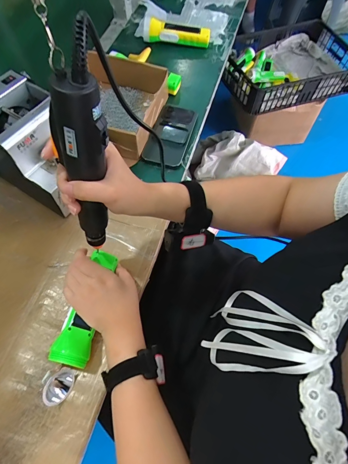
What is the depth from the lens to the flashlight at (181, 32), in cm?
72.8
